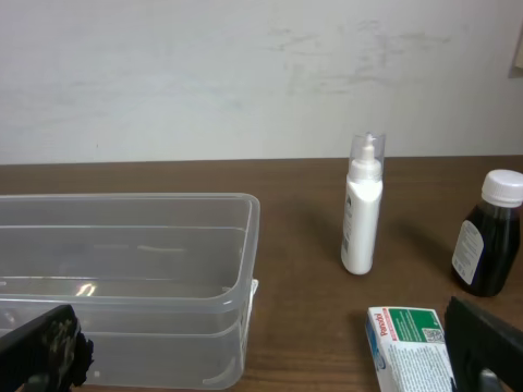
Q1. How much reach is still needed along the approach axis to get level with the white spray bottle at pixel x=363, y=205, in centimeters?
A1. 20.8 cm

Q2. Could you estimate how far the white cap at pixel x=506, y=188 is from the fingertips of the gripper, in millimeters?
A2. 274 mm

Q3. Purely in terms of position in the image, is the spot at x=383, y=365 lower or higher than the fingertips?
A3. lower

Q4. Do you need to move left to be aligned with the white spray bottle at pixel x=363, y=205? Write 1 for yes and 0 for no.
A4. 0

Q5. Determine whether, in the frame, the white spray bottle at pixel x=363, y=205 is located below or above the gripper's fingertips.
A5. above

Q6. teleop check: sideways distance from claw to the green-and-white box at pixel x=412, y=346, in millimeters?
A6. 113 mm right

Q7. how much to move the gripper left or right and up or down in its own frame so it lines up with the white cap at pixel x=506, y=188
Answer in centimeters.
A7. 20.2 cm right, 3.9 cm down

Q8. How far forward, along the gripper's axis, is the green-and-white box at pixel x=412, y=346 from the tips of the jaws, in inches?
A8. 4.2 in

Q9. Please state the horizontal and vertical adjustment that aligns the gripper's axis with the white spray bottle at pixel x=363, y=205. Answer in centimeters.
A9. 10.0 cm right, 6.6 cm down

